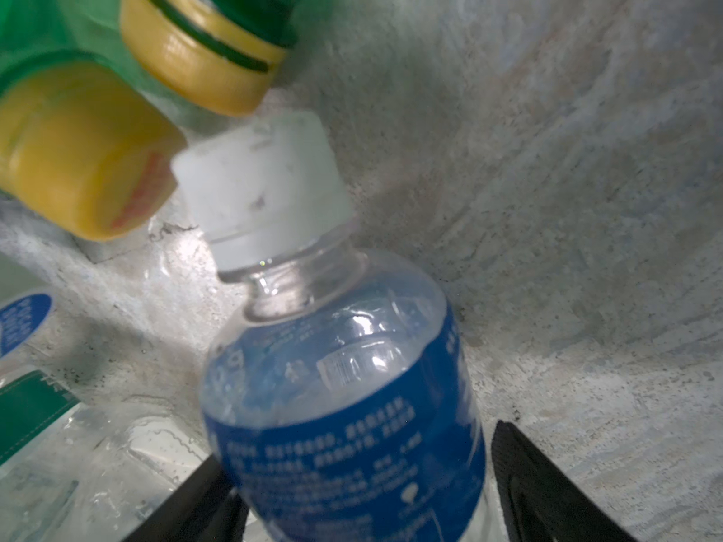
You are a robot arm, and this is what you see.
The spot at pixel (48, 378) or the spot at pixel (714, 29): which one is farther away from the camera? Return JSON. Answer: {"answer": "spot at pixel (48, 378)"}
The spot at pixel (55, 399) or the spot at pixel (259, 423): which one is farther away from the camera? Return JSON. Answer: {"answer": "spot at pixel (55, 399)"}
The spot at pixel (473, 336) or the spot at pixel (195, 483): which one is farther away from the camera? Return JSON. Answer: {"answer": "spot at pixel (473, 336)"}
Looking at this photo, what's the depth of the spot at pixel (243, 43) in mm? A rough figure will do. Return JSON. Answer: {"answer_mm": 60}
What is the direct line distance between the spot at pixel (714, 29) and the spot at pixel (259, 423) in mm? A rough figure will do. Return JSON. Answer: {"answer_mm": 134}
